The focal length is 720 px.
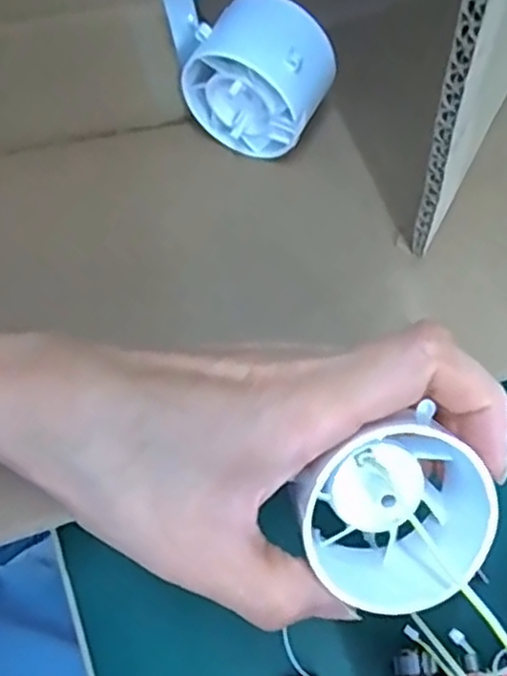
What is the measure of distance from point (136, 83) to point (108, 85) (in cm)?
1.1

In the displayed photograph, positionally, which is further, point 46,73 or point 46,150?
point 46,150

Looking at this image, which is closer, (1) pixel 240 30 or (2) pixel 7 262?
(1) pixel 240 30

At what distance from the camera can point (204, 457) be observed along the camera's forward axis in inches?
6.75

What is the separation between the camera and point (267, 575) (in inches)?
6.96

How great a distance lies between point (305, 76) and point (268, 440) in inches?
5.94

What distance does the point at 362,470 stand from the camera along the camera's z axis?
0.202 metres

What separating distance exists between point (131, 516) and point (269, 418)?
0.135 ft

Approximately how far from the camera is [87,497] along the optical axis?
0.176 metres

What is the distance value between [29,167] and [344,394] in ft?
0.699

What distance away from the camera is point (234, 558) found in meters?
0.176

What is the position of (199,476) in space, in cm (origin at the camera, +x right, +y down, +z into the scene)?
(-1.3, 3.3, 17.3)

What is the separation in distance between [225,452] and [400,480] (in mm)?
59

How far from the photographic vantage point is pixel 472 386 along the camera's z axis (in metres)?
0.171

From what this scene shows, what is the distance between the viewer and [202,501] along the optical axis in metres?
0.175

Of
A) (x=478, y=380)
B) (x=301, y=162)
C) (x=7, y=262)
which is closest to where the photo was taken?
(x=478, y=380)

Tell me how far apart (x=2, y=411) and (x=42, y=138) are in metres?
0.162

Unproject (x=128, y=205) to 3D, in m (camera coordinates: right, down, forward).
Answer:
(-0.056, -0.059, 0.328)

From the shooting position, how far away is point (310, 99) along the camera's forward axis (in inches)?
10.60

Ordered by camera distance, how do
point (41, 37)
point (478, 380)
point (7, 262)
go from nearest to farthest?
point (478, 380) → point (41, 37) → point (7, 262)

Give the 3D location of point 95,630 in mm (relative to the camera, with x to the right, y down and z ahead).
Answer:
(-61, 114, 282)

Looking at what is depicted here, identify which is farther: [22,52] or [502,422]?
[22,52]

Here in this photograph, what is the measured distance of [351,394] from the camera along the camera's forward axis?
0.546 ft
